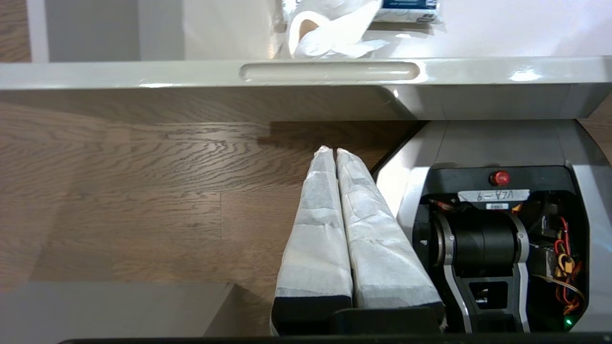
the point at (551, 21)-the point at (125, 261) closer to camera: point at (551, 21)
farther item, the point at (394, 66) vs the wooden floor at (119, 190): wooden floor at (119, 190)
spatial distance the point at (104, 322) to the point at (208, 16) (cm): 65.3
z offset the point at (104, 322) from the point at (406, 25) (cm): 24.1
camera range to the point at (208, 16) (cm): 40.8
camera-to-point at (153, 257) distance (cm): 81.6
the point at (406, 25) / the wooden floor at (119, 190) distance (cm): 78.1
